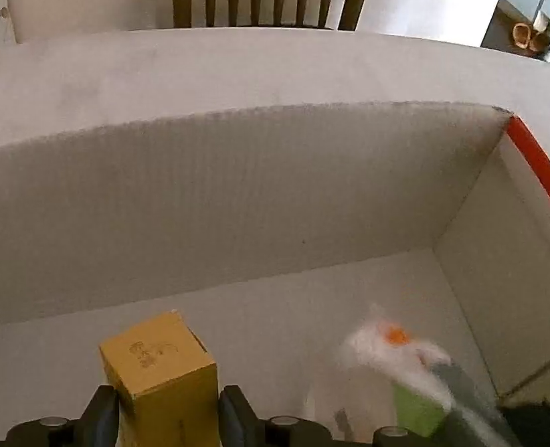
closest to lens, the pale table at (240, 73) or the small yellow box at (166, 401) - The small yellow box
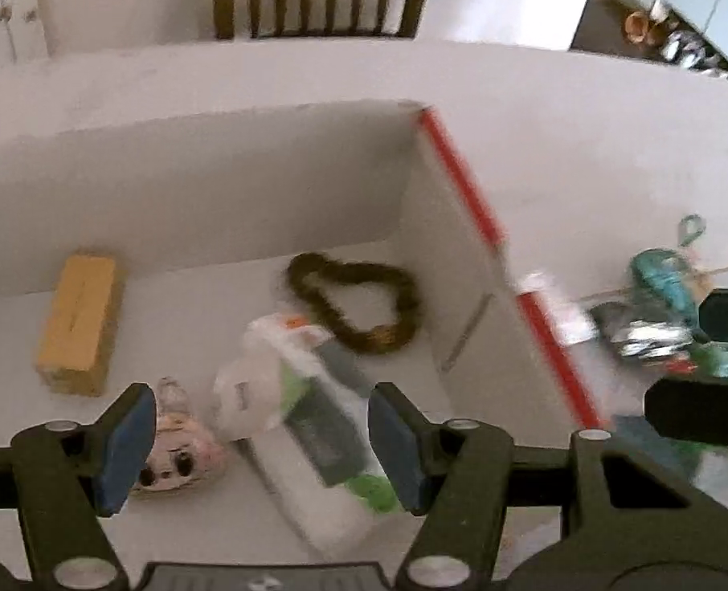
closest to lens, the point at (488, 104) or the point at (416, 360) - The point at (416, 360)
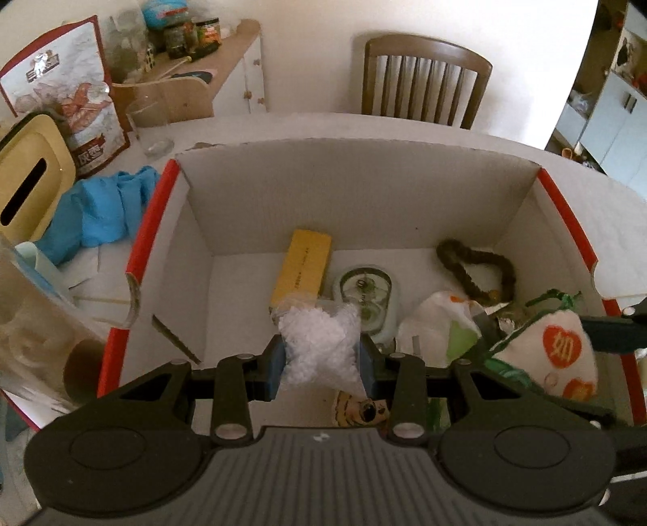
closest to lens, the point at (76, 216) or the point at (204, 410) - The point at (204, 410)
